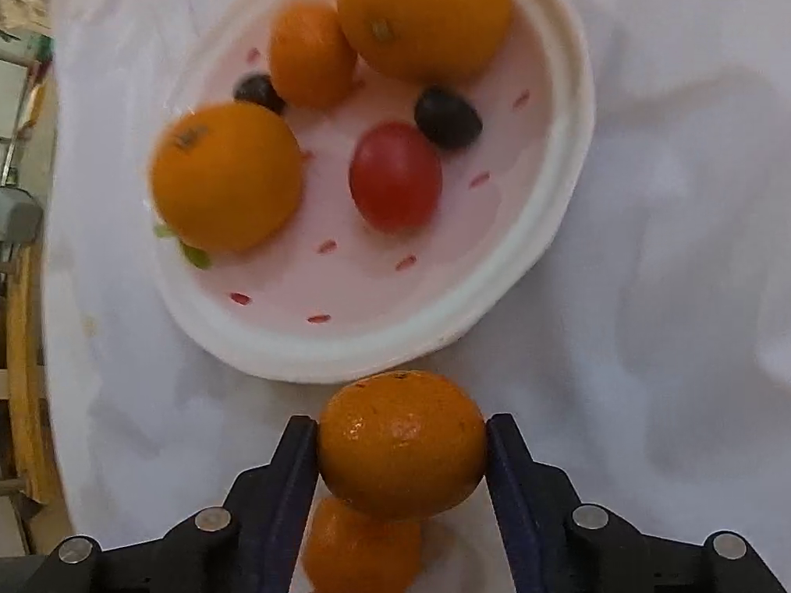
Would a gripper entering from the left border of the photo reach the white printed cloth @ (778, 320) sooner than one entering from the right border?
=> no
Which of the red tomato @ (396, 169) or the orange @ (401, 440) could a straight wire from the camera reach using the shorter length?
=> the orange
If the white printed cloth @ (778, 320) were nudged toward the picture's centre line, which way would it travel, left or right?
=> left
Cropping in from just one edge, from which edge, top or bottom, would the red tomato @ (396, 169) survive longer than the orange @ (401, 440)?
=> bottom
